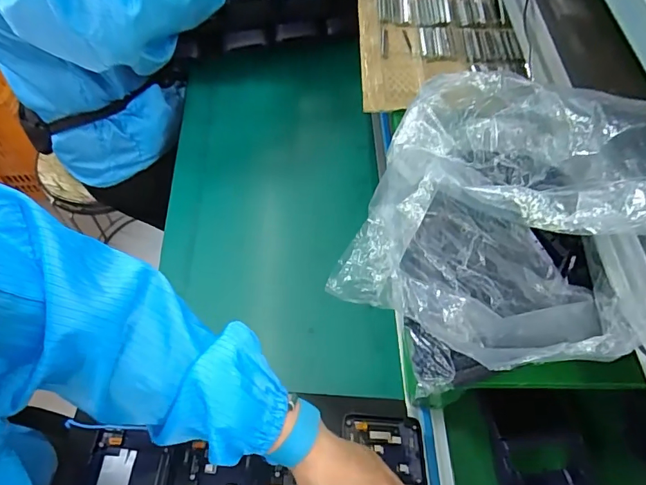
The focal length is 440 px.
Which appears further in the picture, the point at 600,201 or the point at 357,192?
the point at 357,192

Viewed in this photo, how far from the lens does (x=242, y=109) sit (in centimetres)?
77.2

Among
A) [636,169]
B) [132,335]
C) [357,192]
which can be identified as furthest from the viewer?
[357,192]

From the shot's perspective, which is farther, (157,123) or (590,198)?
(157,123)

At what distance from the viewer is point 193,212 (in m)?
0.744

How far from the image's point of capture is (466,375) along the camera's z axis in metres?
0.386

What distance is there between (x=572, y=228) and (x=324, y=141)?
0.559 metres

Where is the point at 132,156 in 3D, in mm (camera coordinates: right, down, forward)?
(-371, -164, 867)

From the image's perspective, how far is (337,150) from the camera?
0.789 metres

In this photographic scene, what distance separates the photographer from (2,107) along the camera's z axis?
1221 millimetres

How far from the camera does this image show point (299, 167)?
2.583 ft

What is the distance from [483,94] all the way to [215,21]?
0.510m

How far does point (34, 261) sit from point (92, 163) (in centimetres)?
67.7

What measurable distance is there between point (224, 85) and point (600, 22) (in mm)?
578

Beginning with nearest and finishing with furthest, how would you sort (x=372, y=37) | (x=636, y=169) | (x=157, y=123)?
1. (x=636, y=169)
2. (x=372, y=37)
3. (x=157, y=123)

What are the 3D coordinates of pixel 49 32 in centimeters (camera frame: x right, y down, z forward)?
(-33.7, -25.6, 55.8)

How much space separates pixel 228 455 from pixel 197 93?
1.973 ft

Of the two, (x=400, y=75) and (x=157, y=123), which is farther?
(x=157, y=123)

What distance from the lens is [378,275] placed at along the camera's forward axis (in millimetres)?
375

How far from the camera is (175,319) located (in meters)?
0.318

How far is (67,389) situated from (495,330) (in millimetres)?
335

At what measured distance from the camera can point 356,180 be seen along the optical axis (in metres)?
0.745

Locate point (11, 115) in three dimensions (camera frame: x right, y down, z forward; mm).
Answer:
(-875, -352, 1239)
